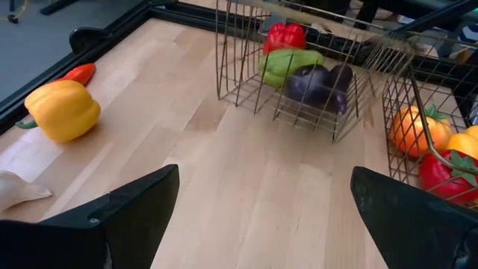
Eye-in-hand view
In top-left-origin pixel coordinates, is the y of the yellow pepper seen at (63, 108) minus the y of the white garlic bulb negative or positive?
negative
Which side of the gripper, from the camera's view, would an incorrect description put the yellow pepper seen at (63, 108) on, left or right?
right
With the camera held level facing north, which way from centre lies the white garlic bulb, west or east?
west
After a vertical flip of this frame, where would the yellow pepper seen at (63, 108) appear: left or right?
left
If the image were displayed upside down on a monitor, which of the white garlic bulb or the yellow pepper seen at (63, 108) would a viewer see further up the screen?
the white garlic bulb
